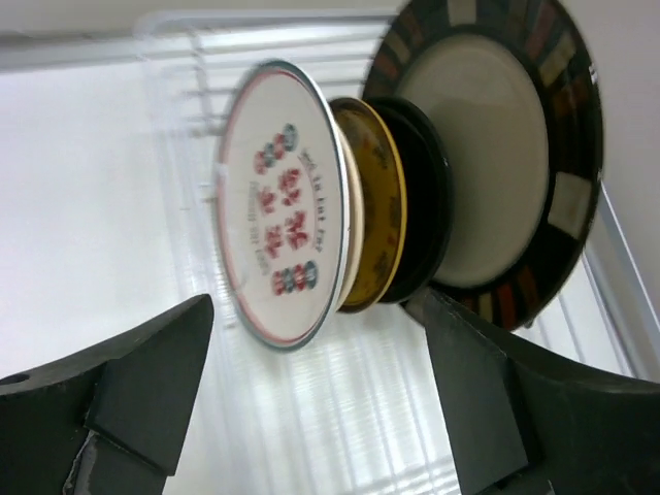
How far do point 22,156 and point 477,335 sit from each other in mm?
392

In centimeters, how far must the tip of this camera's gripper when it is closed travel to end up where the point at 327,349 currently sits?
21.2

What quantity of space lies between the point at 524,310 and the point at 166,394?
0.18 m

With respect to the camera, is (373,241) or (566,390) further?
(373,241)

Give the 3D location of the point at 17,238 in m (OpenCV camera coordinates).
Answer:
(-0.249, -0.009, 0.318)

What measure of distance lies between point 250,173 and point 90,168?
0.554ft

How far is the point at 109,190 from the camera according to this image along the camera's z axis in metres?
0.35

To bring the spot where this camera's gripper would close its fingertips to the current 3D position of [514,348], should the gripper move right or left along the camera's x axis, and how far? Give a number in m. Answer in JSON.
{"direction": "right", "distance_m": 0.047}

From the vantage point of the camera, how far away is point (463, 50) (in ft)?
0.79

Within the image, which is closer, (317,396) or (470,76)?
(470,76)

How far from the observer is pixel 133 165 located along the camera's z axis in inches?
14.08

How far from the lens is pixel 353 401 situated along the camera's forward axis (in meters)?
0.34

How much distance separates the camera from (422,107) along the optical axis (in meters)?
0.28

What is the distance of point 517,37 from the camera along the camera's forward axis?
204 mm

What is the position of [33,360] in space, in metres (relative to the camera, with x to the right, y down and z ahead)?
(-0.221, 0.081, 0.298)

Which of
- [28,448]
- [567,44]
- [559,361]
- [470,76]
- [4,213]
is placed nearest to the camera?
[28,448]

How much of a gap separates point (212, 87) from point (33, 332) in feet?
0.87

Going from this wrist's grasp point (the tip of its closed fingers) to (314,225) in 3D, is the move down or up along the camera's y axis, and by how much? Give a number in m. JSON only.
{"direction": "up", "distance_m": 0.033}

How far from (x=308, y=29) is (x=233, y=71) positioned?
100mm

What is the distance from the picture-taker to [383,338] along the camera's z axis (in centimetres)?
36.5

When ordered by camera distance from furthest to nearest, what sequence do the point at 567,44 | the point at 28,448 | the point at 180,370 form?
the point at 567,44 → the point at 180,370 → the point at 28,448

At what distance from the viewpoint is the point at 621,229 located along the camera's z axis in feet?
1.41

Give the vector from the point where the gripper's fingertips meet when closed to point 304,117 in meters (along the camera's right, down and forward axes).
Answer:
(-0.010, -0.093, 0.077)

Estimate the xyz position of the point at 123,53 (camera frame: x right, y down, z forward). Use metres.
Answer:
(-0.203, -0.192, 0.392)

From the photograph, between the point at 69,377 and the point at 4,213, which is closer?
the point at 69,377

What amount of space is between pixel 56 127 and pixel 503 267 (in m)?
0.38

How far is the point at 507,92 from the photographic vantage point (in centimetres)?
21.8
